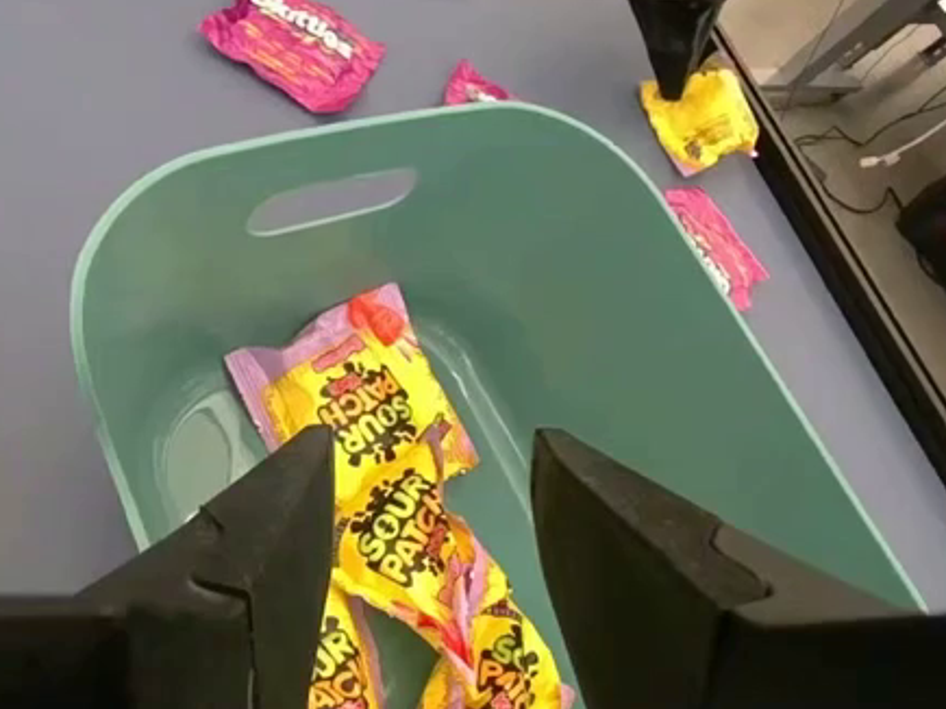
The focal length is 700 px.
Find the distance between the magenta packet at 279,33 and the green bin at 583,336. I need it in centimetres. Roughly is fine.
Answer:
Approximately 22 centimetres
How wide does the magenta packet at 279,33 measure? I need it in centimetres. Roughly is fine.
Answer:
Approximately 8 centimetres
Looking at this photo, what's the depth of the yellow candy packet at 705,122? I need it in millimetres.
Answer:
Approximately 442 millimetres
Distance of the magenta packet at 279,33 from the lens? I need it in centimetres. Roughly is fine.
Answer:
Approximately 36 centimetres
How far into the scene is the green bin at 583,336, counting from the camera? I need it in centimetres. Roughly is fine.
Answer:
Approximately 27 centimetres
